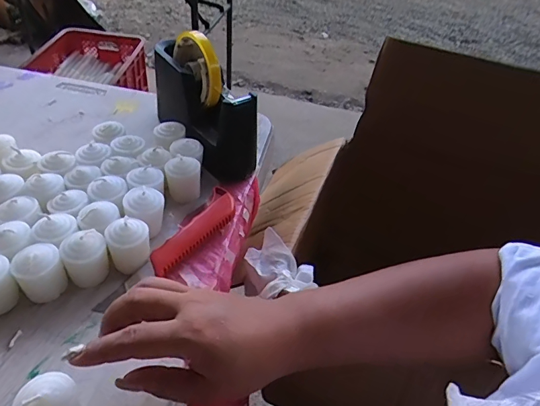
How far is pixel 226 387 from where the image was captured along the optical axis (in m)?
0.274

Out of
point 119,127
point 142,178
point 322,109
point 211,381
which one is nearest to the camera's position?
point 211,381

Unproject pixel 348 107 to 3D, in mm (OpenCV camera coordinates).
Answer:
(426, -517, 2304)

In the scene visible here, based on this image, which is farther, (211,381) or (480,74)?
(480,74)

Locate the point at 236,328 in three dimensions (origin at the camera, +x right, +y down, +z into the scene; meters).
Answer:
(-0.022, 0.082, 0.279)

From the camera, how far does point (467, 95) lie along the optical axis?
0.629 meters

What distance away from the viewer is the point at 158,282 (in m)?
0.295

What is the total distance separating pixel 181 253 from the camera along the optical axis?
16.24 inches

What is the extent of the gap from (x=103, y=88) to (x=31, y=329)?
16.41 inches

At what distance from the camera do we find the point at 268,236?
0.485 m

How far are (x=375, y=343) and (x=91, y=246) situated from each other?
252mm

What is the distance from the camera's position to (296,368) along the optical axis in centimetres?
30.0

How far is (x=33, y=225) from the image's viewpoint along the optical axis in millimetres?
391

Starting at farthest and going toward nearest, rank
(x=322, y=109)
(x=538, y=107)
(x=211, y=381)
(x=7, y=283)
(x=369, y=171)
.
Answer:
(x=322, y=109) → (x=369, y=171) → (x=538, y=107) → (x=7, y=283) → (x=211, y=381)

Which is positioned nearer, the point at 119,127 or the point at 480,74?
the point at 119,127

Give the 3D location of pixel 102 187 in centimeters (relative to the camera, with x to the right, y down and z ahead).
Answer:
(-16.6, -1.6, 42.4)

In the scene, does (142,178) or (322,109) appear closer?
(142,178)

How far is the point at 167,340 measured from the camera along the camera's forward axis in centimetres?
26.1

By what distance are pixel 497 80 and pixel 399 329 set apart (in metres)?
0.435

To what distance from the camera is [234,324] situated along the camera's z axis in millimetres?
281

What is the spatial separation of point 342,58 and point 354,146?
2.236 meters

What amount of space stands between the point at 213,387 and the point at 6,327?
7.90 inches

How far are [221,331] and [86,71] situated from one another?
6.310 feet
